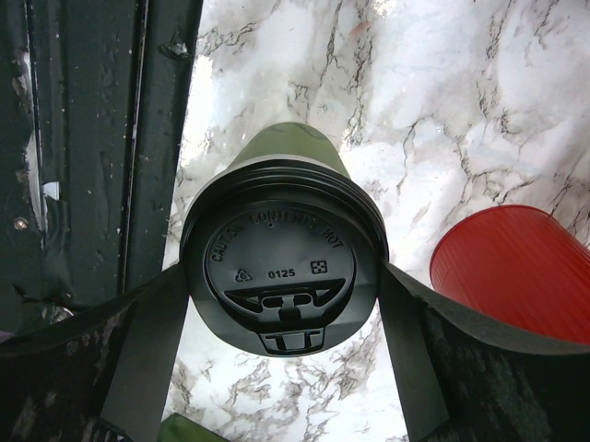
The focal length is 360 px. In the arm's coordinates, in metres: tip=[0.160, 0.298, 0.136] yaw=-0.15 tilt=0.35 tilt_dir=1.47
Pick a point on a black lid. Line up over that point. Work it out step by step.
Black lid: at (283, 246)
Going straight down, the gripper lands at: (282, 270)
Gap right in the picture ≈ 0.001 m
Gap up in the picture ≈ 0.015 m
Picture right, in the arm's axes = (cos(yaw), sin(yaw)) = (cos(-0.15), sin(-0.15)) = (0.989, -0.149)
Picture up, in the arm's axes = (-sin(yaw), cos(yaw)) = (0.149, 0.989)
Move = gap right * picture right + gap up * picture up = 0.001 * (0.989, -0.149) + 0.015 * (0.149, 0.989) = (0.003, 0.015) m
New position = tip + move = (0.160, 0.298) + (0.003, 0.015) = (0.163, 0.313) m
Distance to move = sqrt(0.003^2 + 0.015^2) = 0.015 m
Lined up already (within 0.02 m)? 0.015 < 0.02, so yes
